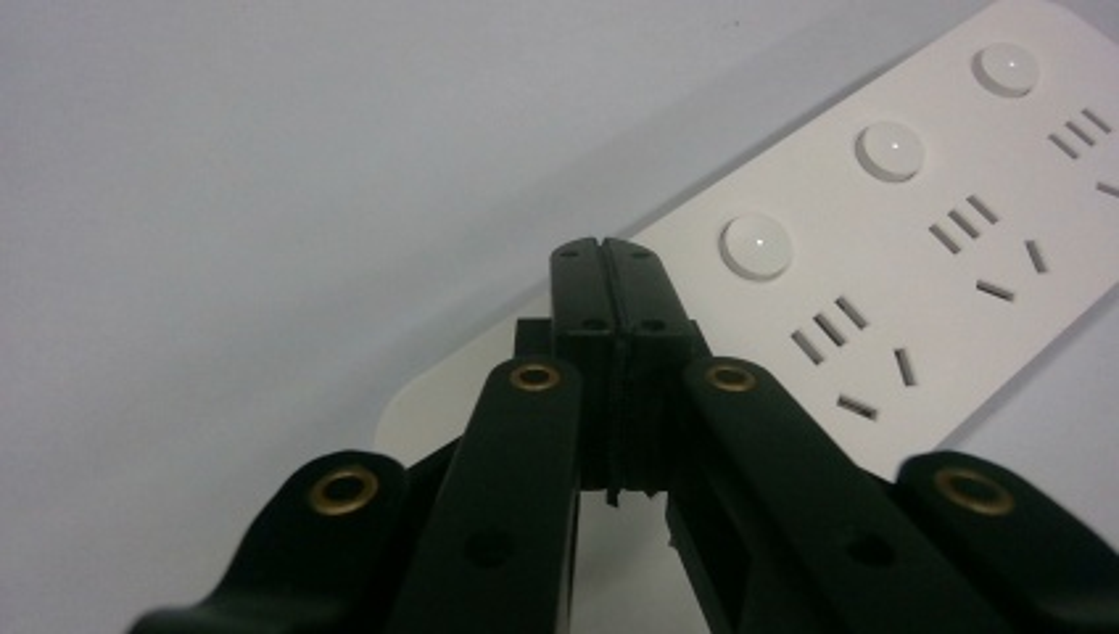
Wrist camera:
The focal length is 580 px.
Question: Tell me which way the round button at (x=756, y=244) should move sideways to be centred in the frame.
Answer: left

Question: Given the location of the power strip at (x=895, y=254), what camera-frame translation (left/right, up/down, forward/back) would bring the round button at (x=756, y=244) to it? No need to be exact.
Answer: right: 31 mm, down: 2 mm, forward: 3 mm

